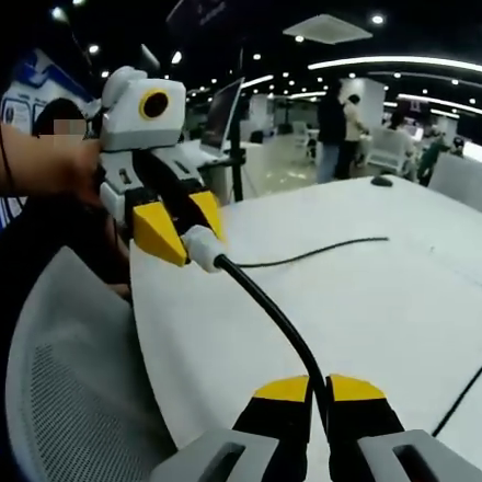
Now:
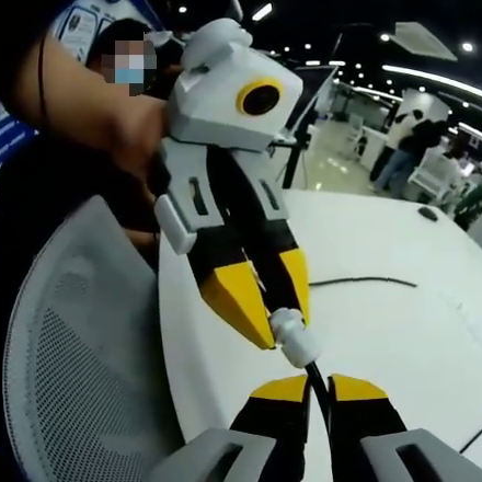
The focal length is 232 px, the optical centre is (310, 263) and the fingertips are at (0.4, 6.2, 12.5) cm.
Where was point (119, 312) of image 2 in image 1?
[101, 344]
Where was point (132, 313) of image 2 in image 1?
[112, 343]
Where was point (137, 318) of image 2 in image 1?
[118, 347]
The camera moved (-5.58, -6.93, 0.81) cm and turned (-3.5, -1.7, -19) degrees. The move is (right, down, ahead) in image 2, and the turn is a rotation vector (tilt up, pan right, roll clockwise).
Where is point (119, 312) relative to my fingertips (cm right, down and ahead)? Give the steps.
In image 1: (101, 344)
Lens distortion: too large to triangulate
Depth by eye ≈ 21.2 cm
Right of the camera ≈ -23.7 cm
Down from the camera ≈ 6.2 cm
Offset = (right, down, depth) − fingertips = (-23.7, 6.2, 21.2) − (0.4, 6.2, 12.5) = (-24.1, 0.0, 8.7) cm
Would closing now pinch that exact spot? no
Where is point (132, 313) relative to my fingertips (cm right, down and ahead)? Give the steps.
In image 1: (112, 343)
Lens distortion: too large to triangulate
Depth by eye ≈ 23.4 cm
Right of the camera ≈ -23.5 cm
Down from the camera ≈ 6.7 cm
Offset = (right, down, depth) − fingertips = (-23.5, 6.7, 23.4) − (0.4, 6.2, 12.5) = (-23.9, 0.5, 10.9) cm
Would closing now pinch that exact spot? no
